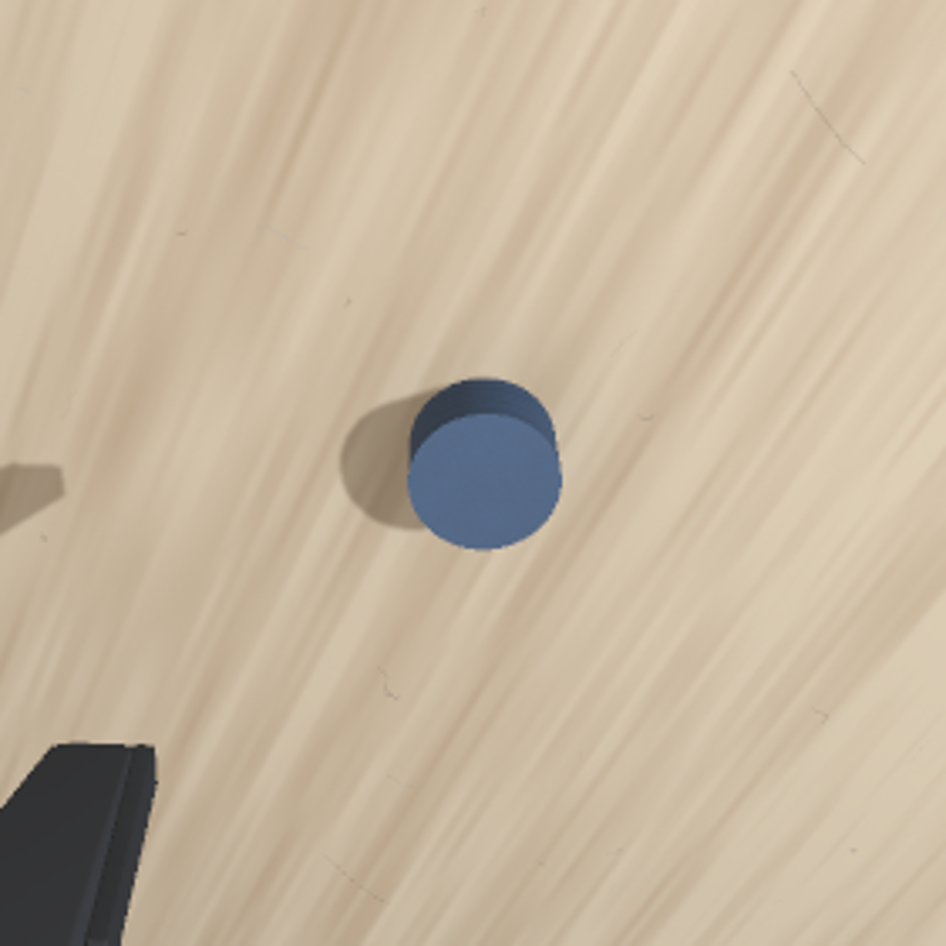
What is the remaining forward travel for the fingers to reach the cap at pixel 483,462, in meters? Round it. approx. 0.12 meters
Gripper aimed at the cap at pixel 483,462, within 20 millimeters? no
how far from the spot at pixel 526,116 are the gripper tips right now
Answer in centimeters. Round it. approx. 13 centimeters
